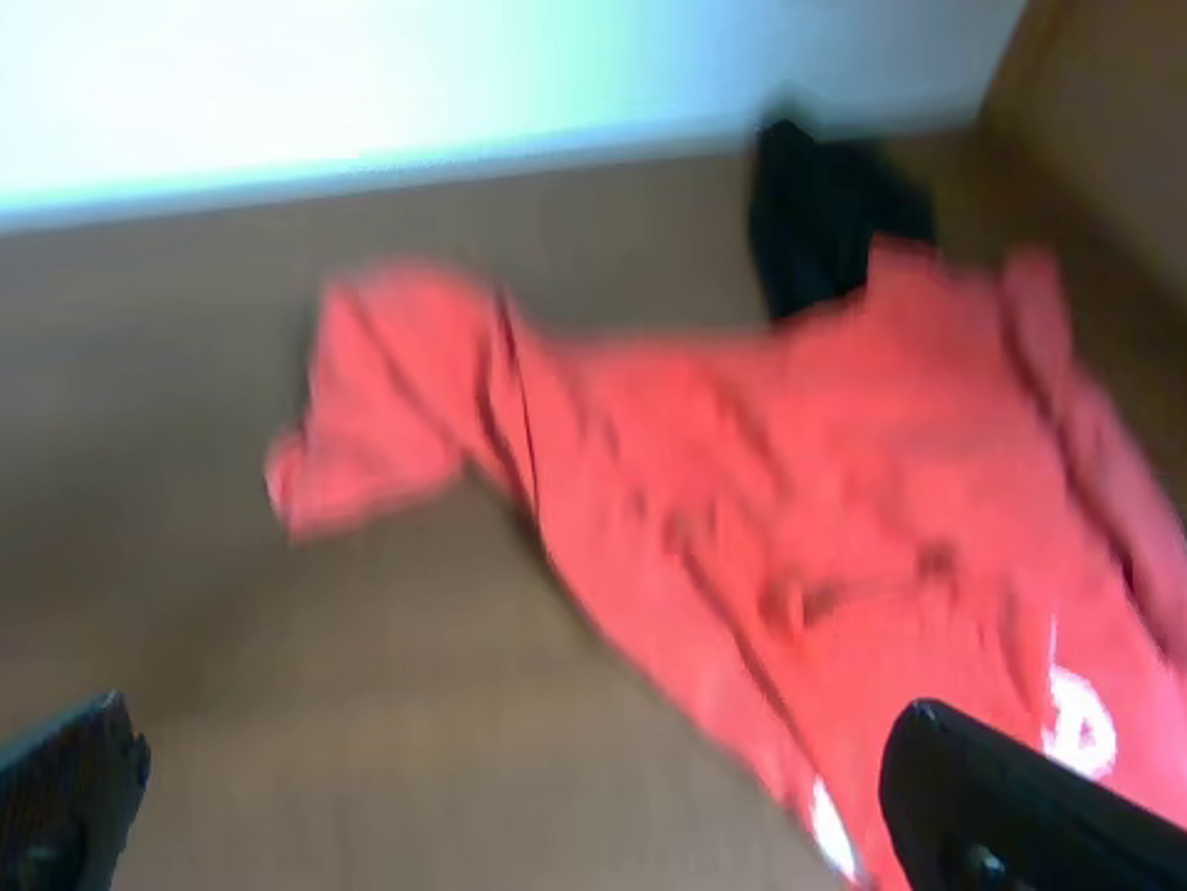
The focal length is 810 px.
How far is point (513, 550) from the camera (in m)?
0.462
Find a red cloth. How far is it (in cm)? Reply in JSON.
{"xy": [854, 518], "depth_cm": 44.7}
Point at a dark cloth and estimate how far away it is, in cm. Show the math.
Pixel: (832, 196)
Edge pixels: (750, 230), (895, 173)
Size in pixels = sqrt((895 - 750)**2 + (230 - 173)**2) = 156 px
True size ~ 12.6 cm
Depth = focal length * true size / size in pixels = 810 * 12.6 / 156 = 65.4 cm
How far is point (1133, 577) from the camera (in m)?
0.410
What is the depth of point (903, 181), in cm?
62.7
